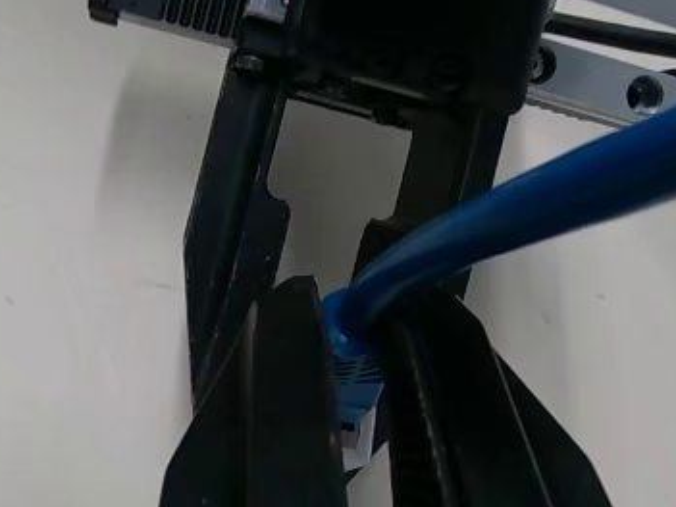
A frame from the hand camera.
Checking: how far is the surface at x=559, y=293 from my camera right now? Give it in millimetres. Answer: 183 millimeters
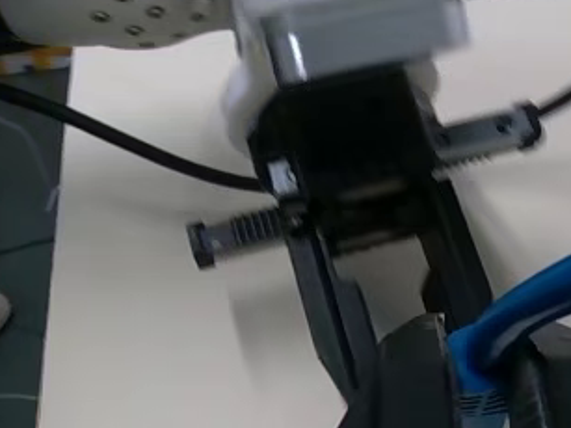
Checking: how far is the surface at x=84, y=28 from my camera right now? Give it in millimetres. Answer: 235 millimeters
